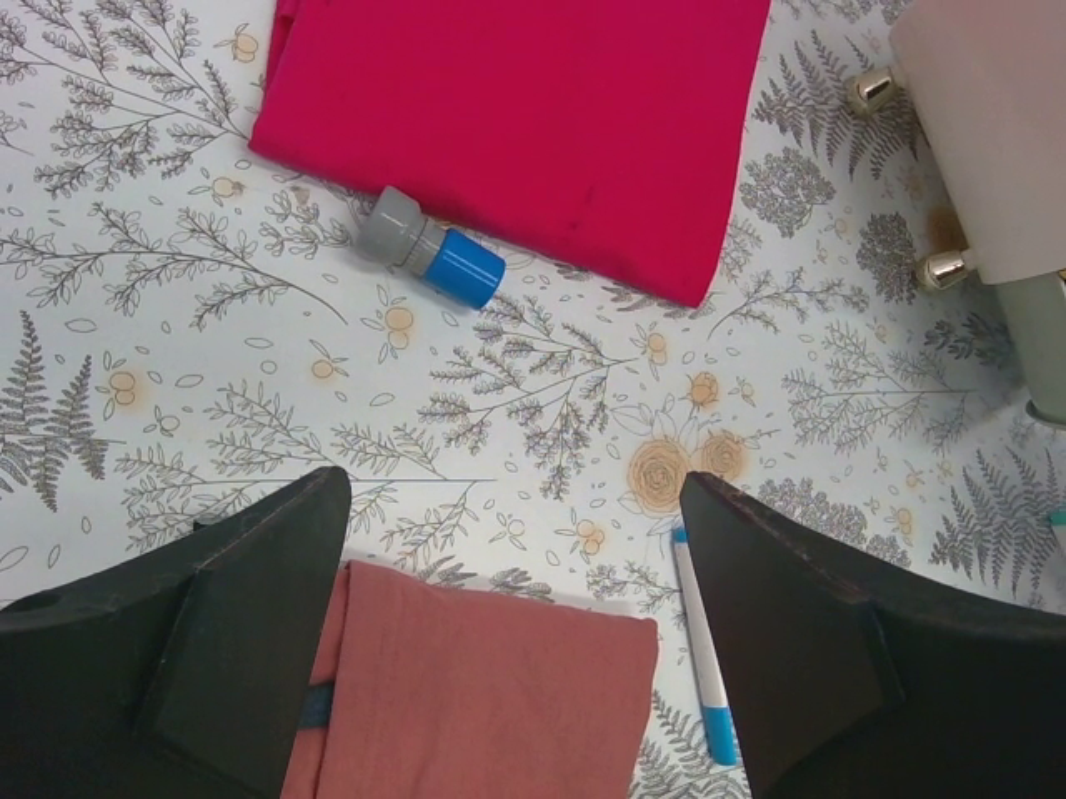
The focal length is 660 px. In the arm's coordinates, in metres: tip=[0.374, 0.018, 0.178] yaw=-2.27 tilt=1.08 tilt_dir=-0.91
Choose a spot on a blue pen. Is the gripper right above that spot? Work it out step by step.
Blue pen: pixel (712, 706)
Spot straight below the gripper: (387, 498)
Gap right in the image ~ 0.171 m
Gap up in the image ~ -0.104 m
Image right, in the arm's axes = (cos(yaw), sin(yaw)) = (cos(-2.27), sin(-2.27)) = (-0.644, -0.765)
Image up, in the arm's axes = (-sin(yaw), cos(yaw)) = (0.765, -0.644)
Move = gap right * image right + gap up * image up = 0.171 * (-0.644, -0.765) + (-0.104) * (0.765, -0.644) = (-0.190, -0.064) m
Target = tip + move = (0.374, 0.018) + (-0.190, -0.064) = (0.184, -0.046) m
Length of the move = sqrt((-0.190)**2 + (-0.064)**2) = 0.200 m
Lined up (within 0.02 m)? 0.200 >= 0.02, so no
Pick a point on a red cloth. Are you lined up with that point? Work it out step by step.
Red cloth: pixel (568, 129)
Spot straight below the gripper: (387, 498)
Gap right in the image ~ 0.079 m
Gap up in the image ~ 0.185 m
Image right, in the arm's axes = (cos(yaw), sin(yaw)) = (cos(-2.27), sin(-2.27)) = (-0.644, -0.765)
Image up, in the arm's axes = (-sin(yaw), cos(yaw)) = (0.765, -0.644)
Move = gap right * image right + gap up * image up = 0.079 * (-0.644, -0.765) + 0.185 * (0.765, -0.644) = (0.091, -0.180) m
Target = tip + move = (0.374, 0.018) + (0.091, -0.180) = (0.465, -0.162) m
Length of the move = sqrt(0.091**2 + (-0.180)**2) = 0.202 m
Lined up (within 0.02 m)? 0.202 >= 0.02, so no
